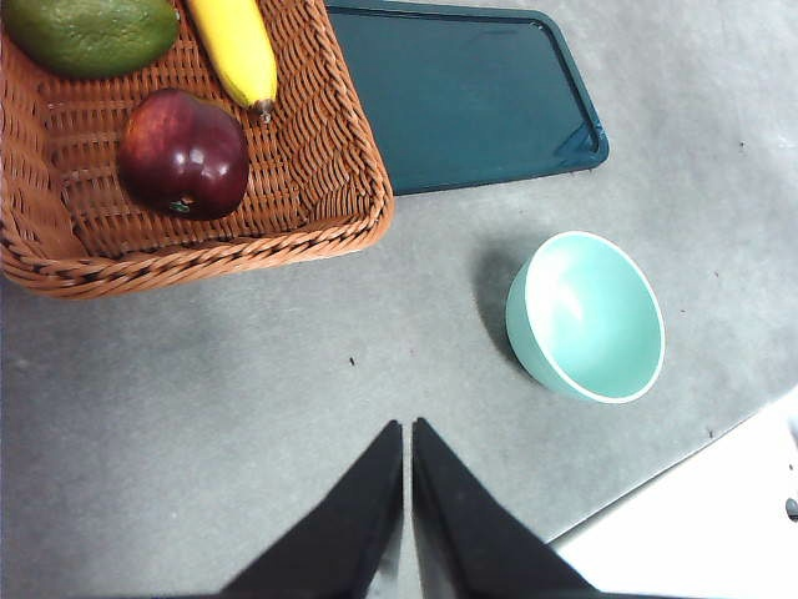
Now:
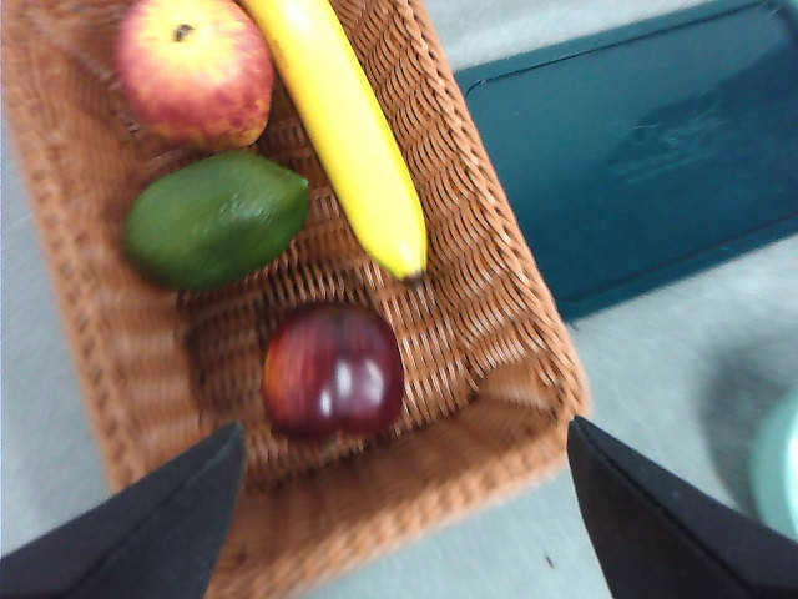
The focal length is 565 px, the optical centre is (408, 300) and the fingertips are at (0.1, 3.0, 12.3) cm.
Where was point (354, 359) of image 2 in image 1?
[209, 134]
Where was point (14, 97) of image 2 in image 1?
out of view
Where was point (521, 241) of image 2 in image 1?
[354, 91]
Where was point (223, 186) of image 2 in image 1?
out of view
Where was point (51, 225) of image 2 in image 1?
out of view
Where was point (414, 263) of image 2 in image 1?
[264, 91]
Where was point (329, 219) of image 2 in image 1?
[192, 67]
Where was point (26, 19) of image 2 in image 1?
out of view
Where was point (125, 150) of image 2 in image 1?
out of view
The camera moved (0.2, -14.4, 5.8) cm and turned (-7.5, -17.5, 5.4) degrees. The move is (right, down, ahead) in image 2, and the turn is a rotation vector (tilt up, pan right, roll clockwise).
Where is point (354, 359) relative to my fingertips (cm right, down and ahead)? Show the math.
Match in image 1: (209, 134)
Lens distortion: small
With the camera's turn undone = (209, 134) rotated by (7.5, 17.5, -5.4) degrees = (367, 74)
Parallax in y = 74 − 359 = -285 px
Pixels from centre = 74 − 300 = -226 px
Depth = (focal length × move down − pixels from centre × move ahead) / parallax = (565 × (-14.4) − (-226) × 5.8) / (-285) = (-8136 − (-1310.8)) / (-285) = -6825.2 / (-285) = 23.9 cm
Right of the camera = (x − centre x) × depth / focal length = (354 − 408) × 23.9 / 565 = -2.3 cm
Down from the camera = (y − centre y) × depth / focal length = (359 − 300) × 23.9 / 565 = 2.5 cm
From the fingertips = (right, down, depth) − fingertips = (-2.3, 2.5, 23.9) − (0.1, 3.0, 12.3) = (-2.4, -0.5, 11.6) cm
Would closing now pinch that exact spot? no
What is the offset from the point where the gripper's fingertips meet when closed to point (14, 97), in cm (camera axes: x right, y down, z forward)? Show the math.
Match in image 1: out of view, so can't triangulate
Depth ≈ 24.5 cm
Right of the camera = (x − centre x) × depth / focal length = (14 − 408) × 24.5 / 565 = -17.1 cm
Down from the camera = (y − centre y) × depth / focal length = (97 − 300) × 24.5 / 565 = -8.8 cm
From the fingertips = (right, down, depth) − fingertips = (-17.1, -8.8, 24.5) − (0.1, 3.0, 12.3) = (-17.2, -11.8, 12.2) cm
Would closing now pinch that exact spot? no
